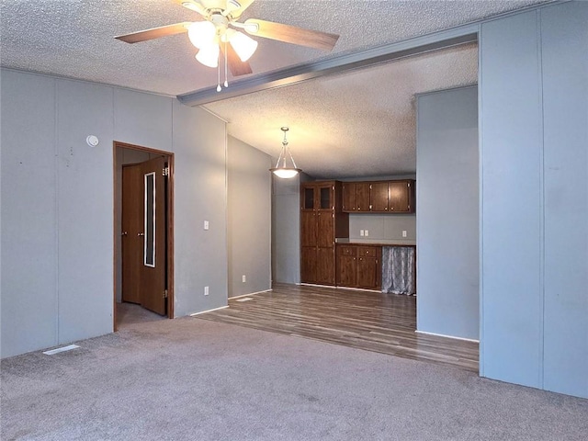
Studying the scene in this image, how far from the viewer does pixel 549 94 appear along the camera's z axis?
111 inches

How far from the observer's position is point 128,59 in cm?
358

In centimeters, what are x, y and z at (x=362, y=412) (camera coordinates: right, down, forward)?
(45, 127, 248)

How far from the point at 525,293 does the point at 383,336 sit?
1.67 m

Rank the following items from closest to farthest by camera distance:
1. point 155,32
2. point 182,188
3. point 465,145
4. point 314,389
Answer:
point 155,32 < point 314,389 < point 465,145 < point 182,188

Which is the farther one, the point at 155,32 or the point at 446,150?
the point at 446,150

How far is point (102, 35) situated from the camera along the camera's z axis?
305cm

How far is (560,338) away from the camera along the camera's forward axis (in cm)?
278

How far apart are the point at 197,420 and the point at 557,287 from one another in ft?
8.90

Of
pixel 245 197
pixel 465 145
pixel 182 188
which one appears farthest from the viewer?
pixel 245 197

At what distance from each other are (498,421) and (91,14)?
3.94m

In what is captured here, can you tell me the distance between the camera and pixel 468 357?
3.55 metres

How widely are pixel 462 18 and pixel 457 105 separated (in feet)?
4.47

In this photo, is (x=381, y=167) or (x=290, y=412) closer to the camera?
(x=290, y=412)

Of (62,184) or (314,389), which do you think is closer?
(314,389)

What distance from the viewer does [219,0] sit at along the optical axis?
2.15 m

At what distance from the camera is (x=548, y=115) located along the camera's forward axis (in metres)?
2.83

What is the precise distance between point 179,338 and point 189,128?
111 inches

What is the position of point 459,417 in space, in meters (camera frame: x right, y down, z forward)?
(1.07, 1.27, 2.42)

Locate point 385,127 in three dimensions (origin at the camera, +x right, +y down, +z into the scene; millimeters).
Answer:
(1329, -1356, 5453)

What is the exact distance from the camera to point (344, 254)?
7.58 metres

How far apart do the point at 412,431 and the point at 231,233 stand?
15.3 ft

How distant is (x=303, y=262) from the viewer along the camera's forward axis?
8.03 meters
